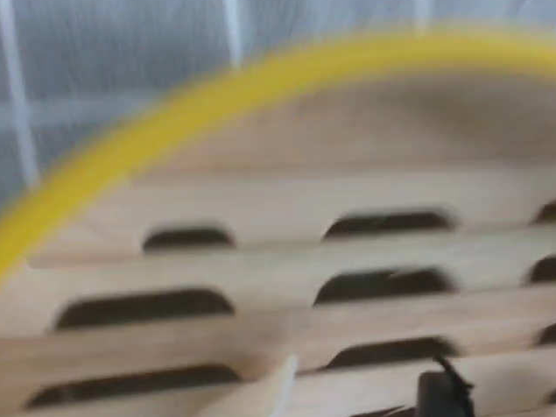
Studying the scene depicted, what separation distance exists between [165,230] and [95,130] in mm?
37

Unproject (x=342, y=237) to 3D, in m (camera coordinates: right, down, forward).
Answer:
(0.014, 0.007, 0.176)

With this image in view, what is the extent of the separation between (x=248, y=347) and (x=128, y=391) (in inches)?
1.03

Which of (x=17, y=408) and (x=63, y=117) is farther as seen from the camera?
(x=63, y=117)

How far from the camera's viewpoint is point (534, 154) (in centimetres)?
18.2

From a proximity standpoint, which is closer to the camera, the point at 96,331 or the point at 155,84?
the point at 96,331

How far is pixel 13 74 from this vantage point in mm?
188

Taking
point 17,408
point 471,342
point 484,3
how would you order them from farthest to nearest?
point 484,3 > point 471,342 > point 17,408

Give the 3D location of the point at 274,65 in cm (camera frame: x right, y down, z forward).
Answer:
(0.0, -2.4, 13.3)

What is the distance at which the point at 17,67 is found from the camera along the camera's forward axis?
188 mm

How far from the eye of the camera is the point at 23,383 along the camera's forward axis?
0.162 meters

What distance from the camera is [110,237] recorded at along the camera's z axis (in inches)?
6.45

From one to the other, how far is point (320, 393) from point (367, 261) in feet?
0.103

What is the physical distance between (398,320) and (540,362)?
38 millimetres

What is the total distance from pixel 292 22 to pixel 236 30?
14 mm

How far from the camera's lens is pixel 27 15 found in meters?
0.188

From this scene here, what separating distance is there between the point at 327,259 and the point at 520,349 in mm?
53

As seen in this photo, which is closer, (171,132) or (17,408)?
(171,132)

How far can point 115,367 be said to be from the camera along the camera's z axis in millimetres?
166

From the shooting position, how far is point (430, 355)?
0.180m

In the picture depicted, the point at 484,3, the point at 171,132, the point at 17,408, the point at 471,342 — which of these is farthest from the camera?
the point at 484,3

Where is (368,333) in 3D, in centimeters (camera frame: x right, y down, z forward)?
(2.0, 2.8, 17.7)

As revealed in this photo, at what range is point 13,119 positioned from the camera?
188mm
